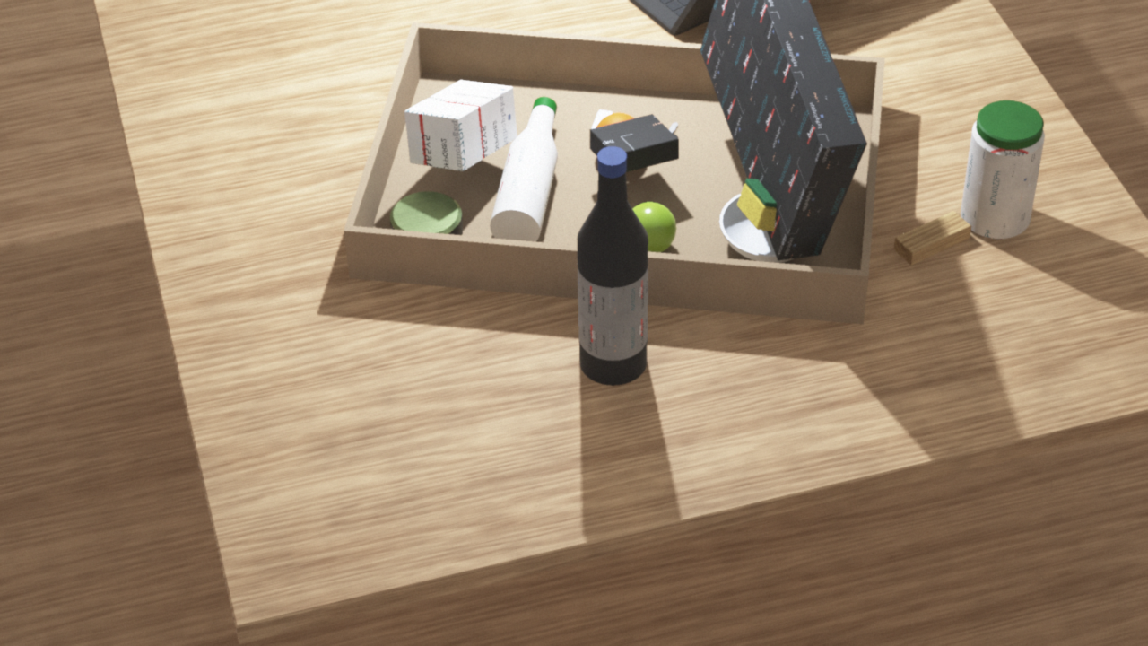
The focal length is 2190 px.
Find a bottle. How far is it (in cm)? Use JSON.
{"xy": [613, 280], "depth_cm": 232.1}
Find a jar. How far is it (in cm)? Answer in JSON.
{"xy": [1003, 169], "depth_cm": 251.2}
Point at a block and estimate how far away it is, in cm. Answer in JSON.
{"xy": [932, 238], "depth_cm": 256.8}
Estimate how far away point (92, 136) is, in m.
3.94
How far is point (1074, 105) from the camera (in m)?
3.95
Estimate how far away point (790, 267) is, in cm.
245.6
